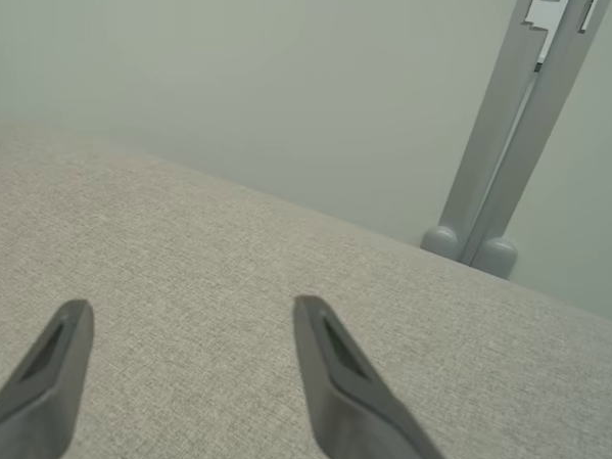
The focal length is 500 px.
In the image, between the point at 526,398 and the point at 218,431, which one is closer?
the point at 218,431

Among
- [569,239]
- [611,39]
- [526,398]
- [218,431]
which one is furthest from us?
[569,239]

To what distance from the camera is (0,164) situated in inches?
14.97

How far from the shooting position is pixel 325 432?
0.284ft

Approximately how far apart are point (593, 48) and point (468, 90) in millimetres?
110

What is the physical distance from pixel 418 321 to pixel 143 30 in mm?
660

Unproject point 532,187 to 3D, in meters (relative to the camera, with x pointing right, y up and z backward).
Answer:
(0.242, 0.043, -0.637)

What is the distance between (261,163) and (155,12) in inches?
10.64

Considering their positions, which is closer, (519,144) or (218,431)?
(218,431)

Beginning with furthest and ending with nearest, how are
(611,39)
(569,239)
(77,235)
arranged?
(569,239)
(611,39)
(77,235)

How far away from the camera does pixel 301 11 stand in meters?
0.653

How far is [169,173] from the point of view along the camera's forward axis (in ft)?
1.402

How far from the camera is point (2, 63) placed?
0.928 m

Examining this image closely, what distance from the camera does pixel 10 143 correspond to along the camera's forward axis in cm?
42.7

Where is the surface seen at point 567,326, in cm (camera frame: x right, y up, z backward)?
(14.4, -5.6, -32.5)

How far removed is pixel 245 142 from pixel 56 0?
420 mm

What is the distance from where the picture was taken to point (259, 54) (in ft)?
2.292

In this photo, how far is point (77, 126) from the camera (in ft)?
2.927

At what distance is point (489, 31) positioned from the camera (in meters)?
0.588

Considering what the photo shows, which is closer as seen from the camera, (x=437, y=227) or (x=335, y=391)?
(x=335, y=391)

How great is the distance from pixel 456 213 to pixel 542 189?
9.0 cm

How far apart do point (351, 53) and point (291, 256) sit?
39.8cm

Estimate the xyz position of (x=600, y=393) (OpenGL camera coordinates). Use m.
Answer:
(0.135, -0.078, -0.269)
